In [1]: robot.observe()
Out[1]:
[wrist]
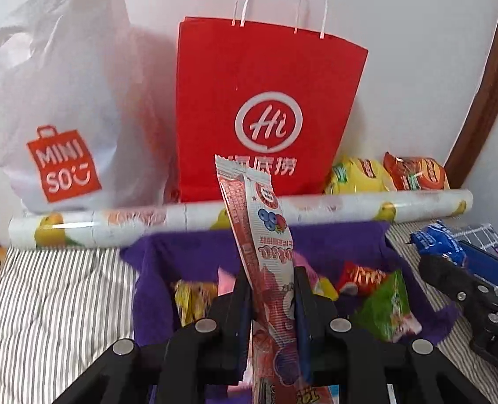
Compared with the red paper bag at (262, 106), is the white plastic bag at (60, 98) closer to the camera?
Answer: yes
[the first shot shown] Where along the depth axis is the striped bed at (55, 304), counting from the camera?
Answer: It's 25 centimeters away.
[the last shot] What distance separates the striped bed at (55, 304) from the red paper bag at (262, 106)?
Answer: Somewhere around 35 centimeters.
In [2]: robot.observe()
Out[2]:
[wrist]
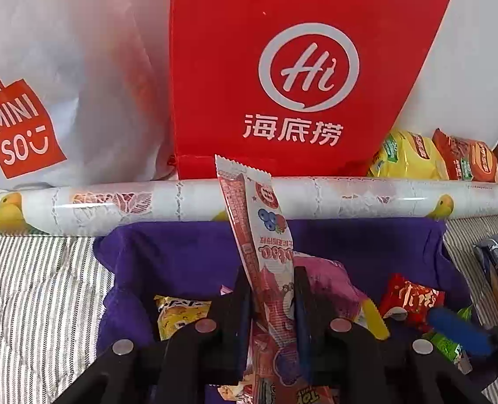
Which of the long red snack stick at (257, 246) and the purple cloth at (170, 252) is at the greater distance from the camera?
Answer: The purple cloth is farther.
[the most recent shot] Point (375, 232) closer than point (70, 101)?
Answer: no
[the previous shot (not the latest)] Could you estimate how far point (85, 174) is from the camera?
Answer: Roughly 28 centimeters from the viewpoint.
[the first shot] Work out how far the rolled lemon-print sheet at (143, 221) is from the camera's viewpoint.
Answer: The camera is 31 centimeters from the rolled lemon-print sheet at (143, 221).
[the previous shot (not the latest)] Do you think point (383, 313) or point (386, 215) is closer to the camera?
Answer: Point (383, 313), I think.
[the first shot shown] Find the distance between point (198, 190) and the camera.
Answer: That's 38 centimeters.
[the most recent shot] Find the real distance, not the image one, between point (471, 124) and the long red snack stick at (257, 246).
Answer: The distance is about 55 centimeters.
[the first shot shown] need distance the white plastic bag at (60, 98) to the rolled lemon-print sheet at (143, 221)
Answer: The distance is about 18 centimeters.
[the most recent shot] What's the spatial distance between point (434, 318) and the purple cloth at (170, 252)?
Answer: Roughly 22 centimeters.
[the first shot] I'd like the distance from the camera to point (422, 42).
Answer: The camera is 38 centimeters from point (422, 42).
